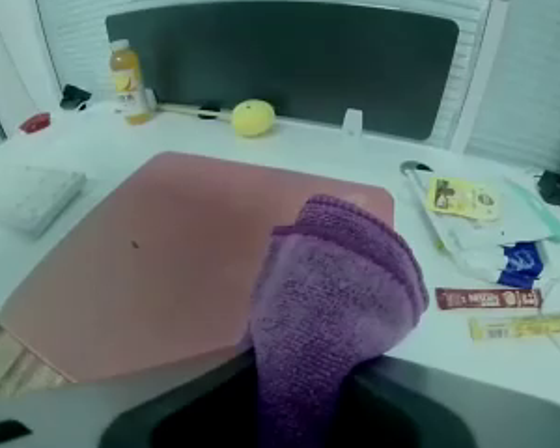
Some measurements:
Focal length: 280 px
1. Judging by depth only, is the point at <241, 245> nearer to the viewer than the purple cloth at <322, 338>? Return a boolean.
false
